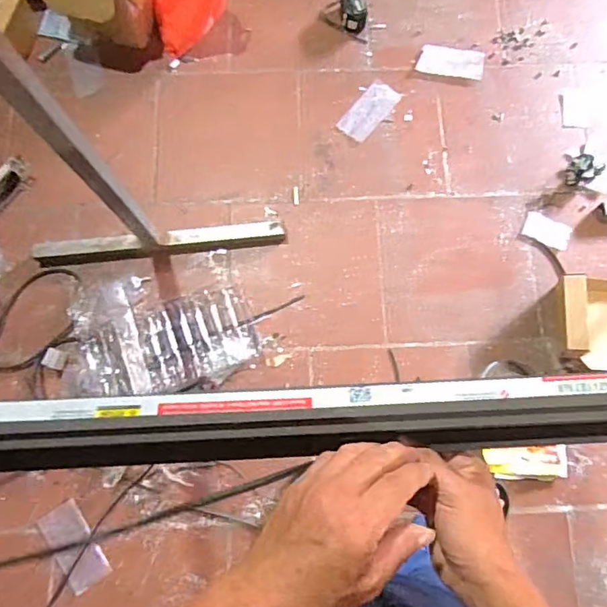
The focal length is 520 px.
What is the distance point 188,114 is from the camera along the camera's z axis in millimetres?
1476

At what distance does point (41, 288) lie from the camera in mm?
1360

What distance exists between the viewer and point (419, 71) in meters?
1.464

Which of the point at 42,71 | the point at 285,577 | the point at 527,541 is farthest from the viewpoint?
the point at 42,71

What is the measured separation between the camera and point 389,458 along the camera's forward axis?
384 millimetres

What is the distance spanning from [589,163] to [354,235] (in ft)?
2.134

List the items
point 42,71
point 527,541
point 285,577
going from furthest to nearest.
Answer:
point 42,71, point 527,541, point 285,577

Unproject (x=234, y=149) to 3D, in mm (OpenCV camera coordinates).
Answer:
(-192, -436, 1461)

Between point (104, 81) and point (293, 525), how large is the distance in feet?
4.862

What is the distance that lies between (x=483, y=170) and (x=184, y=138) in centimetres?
84.1

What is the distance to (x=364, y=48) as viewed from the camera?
148.0cm

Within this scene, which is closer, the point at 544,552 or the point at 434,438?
the point at 434,438

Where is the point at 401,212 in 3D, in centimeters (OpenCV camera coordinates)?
(26.4, -24.5, 137.6)

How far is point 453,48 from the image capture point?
147.4 centimetres

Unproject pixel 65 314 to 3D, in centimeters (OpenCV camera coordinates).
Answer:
(-59.9, 2.6, 134.1)

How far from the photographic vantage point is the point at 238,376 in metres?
1.292

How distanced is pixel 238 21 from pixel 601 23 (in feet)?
3.497

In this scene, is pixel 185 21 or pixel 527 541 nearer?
pixel 527 541

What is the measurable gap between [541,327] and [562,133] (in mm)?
556

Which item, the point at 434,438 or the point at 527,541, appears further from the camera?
the point at 527,541

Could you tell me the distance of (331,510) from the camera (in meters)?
0.349

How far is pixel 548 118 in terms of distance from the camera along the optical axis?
142.4 centimetres

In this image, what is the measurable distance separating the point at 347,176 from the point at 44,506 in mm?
1104
